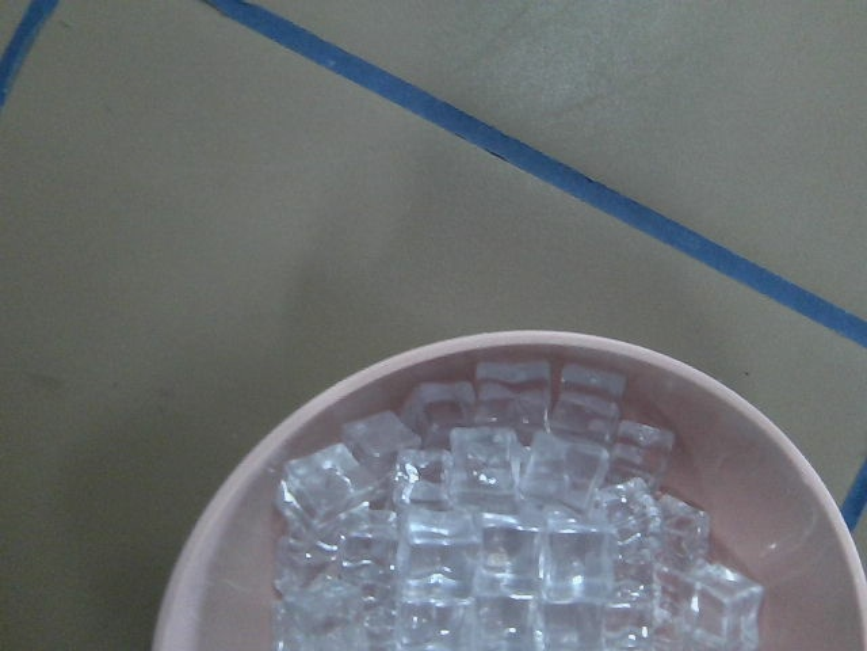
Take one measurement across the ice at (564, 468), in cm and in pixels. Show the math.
True size ≈ 2.1 cm
Edge pixels: (556, 503), (571, 441)
Size in the image = √((571 - 556)² + (503 - 441)²) = 64 px
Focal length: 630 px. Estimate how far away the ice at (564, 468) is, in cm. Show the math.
Distance from the camera = focal length · true size / size in the image = 630 · 2.1 / 64 = 20.7 cm
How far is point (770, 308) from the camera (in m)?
0.272
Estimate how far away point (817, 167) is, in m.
0.272
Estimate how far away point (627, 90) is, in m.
0.267
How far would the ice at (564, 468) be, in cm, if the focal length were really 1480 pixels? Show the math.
Distance from the camera = focal length · true size / size in the image = 1480 · 2.1 / 64 = 48.6 cm
